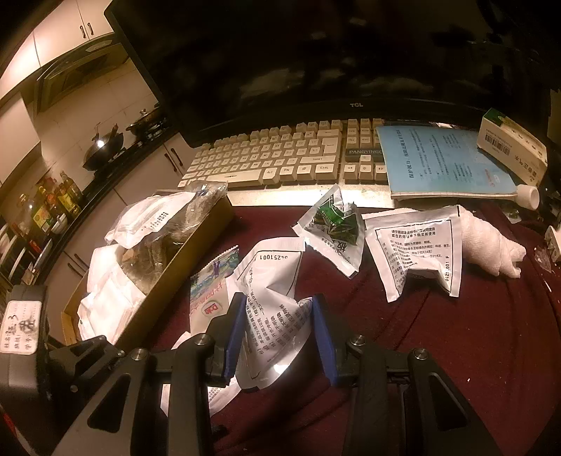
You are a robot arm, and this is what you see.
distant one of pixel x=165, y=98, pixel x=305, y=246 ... Pixel x=165, y=98.
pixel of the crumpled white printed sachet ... x=274, y=280
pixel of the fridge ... No fridge in this image.
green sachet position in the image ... x=333, y=225
